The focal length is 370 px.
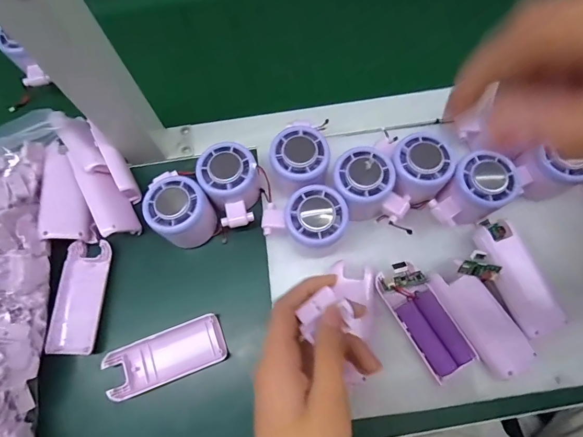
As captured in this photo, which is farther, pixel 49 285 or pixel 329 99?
pixel 329 99

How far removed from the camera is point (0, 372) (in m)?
0.299

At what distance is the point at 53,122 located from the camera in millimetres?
391

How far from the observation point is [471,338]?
1.064 ft

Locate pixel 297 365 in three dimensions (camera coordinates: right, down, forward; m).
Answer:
(0.004, 0.093, 0.235)

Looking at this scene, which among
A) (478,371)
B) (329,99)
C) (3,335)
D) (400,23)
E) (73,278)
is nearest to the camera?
(3,335)

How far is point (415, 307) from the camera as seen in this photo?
1.083 feet

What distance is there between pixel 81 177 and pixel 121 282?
10.8 cm

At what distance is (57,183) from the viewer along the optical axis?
366 mm

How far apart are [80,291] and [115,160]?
5.25 inches

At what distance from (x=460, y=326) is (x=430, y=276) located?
49 millimetres

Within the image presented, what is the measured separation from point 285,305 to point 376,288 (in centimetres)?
12.0

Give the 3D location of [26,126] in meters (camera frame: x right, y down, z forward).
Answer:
(-0.263, -0.092, 0.373)

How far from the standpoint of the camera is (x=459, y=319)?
0.328 m

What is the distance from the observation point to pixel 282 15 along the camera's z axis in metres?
0.790

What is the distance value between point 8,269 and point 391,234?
0.348 m

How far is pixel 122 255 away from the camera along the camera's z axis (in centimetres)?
37.8

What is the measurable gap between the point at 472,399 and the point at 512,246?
0.141 meters

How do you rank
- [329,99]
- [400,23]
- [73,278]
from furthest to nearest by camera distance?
[329,99] > [400,23] > [73,278]

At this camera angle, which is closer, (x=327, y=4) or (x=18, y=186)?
(x=18, y=186)

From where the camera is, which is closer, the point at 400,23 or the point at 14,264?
the point at 14,264

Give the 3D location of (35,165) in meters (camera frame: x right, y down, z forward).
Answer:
(-0.247, -0.051, 0.364)

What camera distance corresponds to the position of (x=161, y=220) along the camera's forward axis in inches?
13.19
